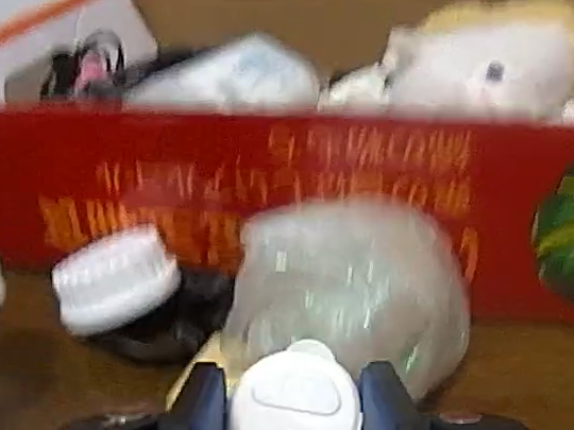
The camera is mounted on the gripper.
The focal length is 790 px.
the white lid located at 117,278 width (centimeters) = 4
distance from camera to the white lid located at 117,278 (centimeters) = 24
